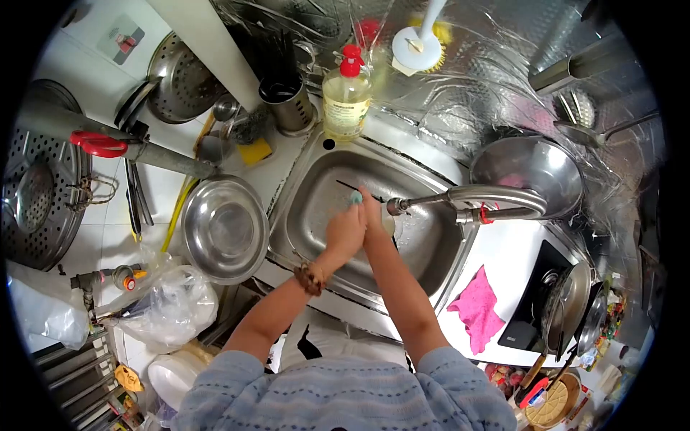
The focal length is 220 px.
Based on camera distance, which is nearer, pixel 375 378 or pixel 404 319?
pixel 375 378

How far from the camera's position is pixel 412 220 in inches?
27.76

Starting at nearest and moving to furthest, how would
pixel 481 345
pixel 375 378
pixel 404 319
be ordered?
1. pixel 375 378
2. pixel 404 319
3. pixel 481 345

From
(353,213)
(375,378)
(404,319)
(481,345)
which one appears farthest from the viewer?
(481,345)

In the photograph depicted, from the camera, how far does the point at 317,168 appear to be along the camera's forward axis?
2.187 feet

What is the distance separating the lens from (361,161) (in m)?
0.691

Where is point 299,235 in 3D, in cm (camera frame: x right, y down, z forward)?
(-11.3, 5.9, 64.9)

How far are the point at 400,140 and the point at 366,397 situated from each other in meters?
0.570

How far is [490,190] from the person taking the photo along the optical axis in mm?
258

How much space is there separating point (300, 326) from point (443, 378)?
48.3cm

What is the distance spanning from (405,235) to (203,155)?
69.1 centimetres

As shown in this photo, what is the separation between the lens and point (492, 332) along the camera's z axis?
0.525 meters

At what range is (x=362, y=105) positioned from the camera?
410mm

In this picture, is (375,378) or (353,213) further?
(353,213)

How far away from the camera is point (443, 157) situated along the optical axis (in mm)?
551

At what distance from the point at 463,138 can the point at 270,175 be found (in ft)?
1.648

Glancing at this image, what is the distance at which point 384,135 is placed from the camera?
0.558m

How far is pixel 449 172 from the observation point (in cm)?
55.0

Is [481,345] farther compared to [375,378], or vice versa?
[481,345]

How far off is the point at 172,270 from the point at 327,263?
1.385 ft

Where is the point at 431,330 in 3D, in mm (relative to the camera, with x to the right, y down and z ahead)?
(168, 204, 330)

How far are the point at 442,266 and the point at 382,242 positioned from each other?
34.5 centimetres

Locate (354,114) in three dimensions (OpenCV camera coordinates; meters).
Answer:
(0.037, -0.219, 0.437)
